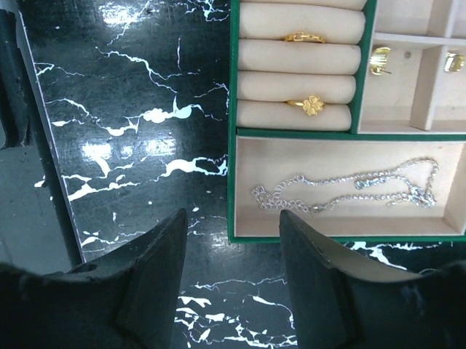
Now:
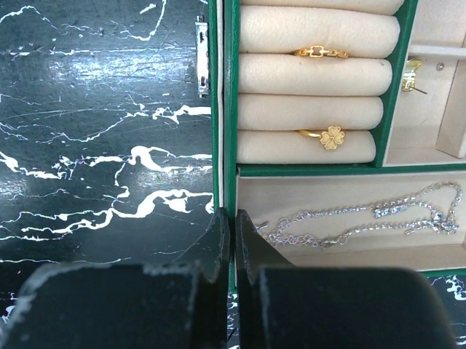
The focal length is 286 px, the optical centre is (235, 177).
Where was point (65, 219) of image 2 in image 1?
out of view
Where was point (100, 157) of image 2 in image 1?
out of view
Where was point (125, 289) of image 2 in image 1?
on the gripper
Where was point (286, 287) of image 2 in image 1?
on the gripper
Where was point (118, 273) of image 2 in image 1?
on the gripper
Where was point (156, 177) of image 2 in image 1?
out of view
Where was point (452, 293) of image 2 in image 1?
out of view
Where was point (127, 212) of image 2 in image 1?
out of view
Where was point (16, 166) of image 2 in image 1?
out of view
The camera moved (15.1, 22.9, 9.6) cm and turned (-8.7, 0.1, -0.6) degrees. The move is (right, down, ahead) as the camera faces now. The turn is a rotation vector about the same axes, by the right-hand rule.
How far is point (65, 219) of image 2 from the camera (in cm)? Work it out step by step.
In image 1: out of view, so can't triangulate
Depth ≈ 24.0 cm
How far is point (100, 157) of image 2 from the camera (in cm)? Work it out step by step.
In image 1: out of view, so can't triangulate
Depth ≈ 21.6 cm
